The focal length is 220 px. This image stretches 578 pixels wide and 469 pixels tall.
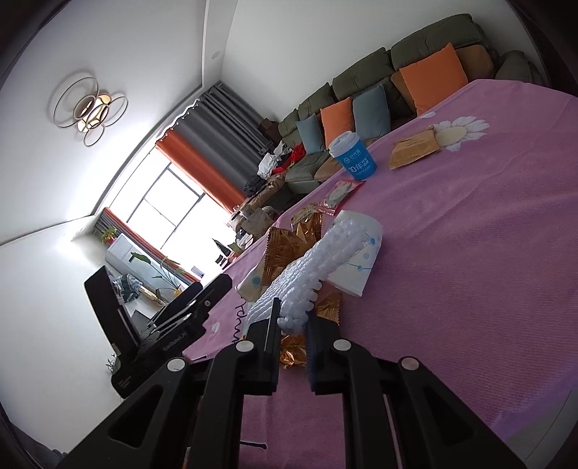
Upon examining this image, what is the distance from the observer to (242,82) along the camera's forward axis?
277.5 cm

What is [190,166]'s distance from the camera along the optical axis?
11.098 ft

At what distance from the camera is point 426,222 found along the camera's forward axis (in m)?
0.188

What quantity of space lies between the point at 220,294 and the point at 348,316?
12.1 cm

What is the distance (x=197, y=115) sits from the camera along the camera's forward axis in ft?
10.323

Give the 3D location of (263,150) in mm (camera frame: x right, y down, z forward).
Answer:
(-460, -1706, 3476)

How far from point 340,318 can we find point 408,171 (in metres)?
0.214

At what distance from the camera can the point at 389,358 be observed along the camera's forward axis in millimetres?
136

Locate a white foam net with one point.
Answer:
(318,263)

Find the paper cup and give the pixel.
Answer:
[359, 256]

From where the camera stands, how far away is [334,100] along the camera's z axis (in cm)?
169.3

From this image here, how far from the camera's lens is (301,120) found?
211.1 centimetres

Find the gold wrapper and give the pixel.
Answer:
(293, 242)

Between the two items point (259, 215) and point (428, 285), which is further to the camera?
point (259, 215)

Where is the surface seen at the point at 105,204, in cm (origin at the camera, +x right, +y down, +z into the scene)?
(-325.4, -82.1, 280.9)

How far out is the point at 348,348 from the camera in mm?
74

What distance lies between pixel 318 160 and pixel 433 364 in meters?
1.993

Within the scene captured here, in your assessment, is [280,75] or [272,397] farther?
[280,75]

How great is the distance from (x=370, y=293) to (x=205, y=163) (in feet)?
12.842
